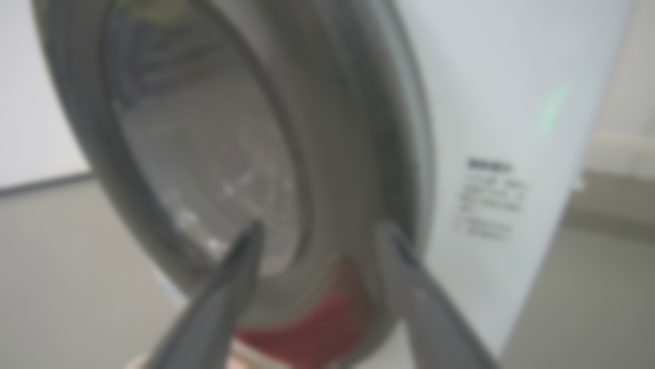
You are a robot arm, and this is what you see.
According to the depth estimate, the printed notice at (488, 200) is 5.8 in from the camera.
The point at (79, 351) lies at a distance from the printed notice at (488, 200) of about 31.9 in.
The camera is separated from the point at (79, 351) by 21.7 in.
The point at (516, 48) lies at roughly 4.5 in from the camera.
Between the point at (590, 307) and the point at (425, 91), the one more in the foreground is the point at (425, 91).
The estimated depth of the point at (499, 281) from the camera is 6.4 in.
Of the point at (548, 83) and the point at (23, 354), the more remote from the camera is the point at (23, 354).
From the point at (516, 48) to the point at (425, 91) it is 1.5 in.
